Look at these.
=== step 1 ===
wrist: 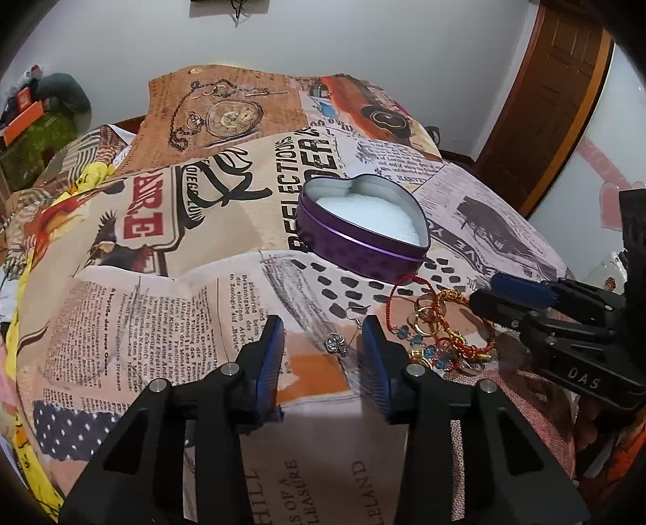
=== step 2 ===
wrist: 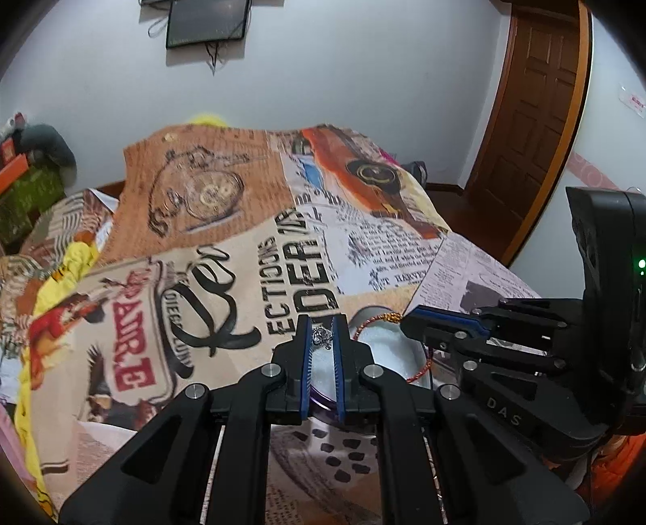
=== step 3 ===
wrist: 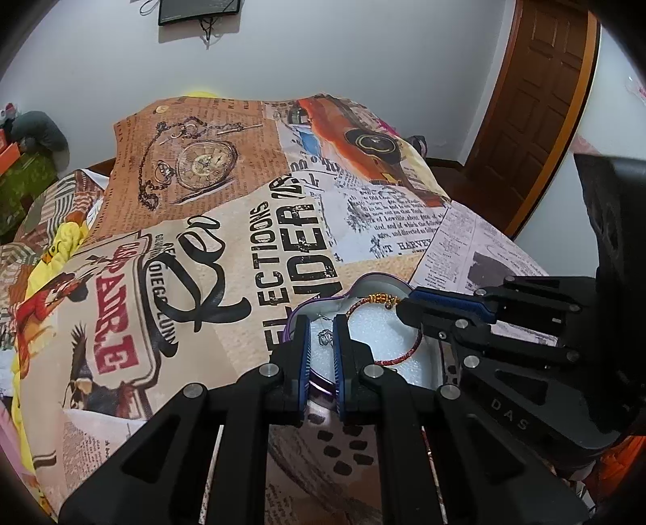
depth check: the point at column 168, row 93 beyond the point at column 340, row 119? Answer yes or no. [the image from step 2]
No.
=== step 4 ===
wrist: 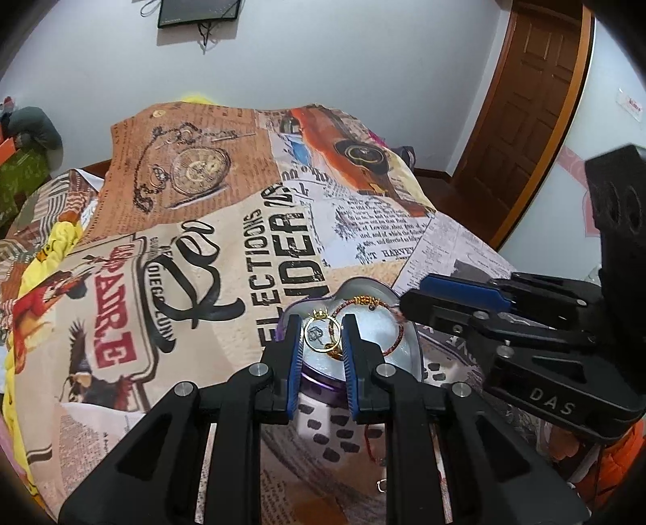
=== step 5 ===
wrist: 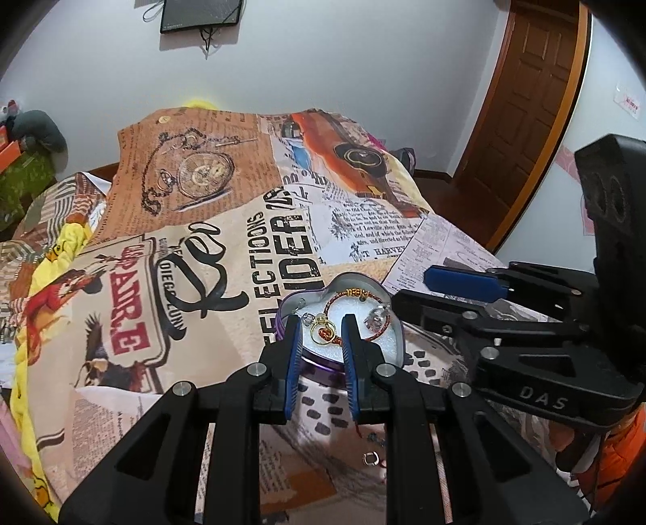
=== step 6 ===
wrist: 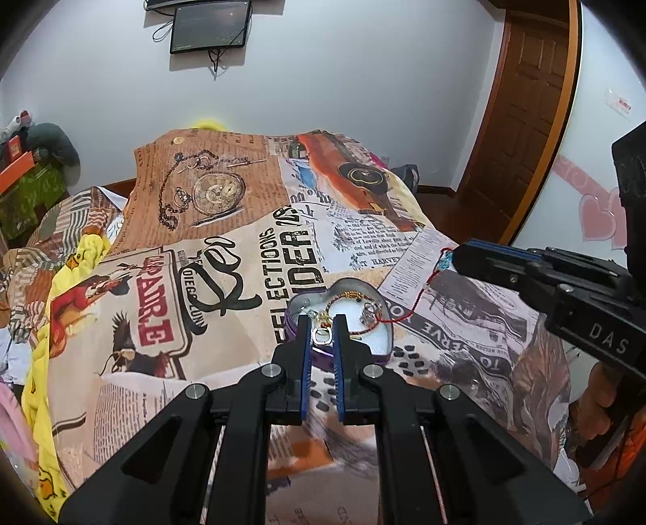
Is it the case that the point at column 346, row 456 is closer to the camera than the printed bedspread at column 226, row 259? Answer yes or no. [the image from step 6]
Yes.
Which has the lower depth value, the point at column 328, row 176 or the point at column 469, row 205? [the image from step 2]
The point at column 328, row 176 is closer.
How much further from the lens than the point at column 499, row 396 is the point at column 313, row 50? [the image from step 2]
Roughly 92.4 centimetres farther from the camera.
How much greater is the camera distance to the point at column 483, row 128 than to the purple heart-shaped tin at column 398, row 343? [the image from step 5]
Close to 137.9 centimetres.
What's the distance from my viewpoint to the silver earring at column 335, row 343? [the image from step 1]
13.0 centimetres or so.
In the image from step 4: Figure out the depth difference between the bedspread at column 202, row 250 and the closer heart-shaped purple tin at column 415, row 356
Around 9.9 centimetres deeper.
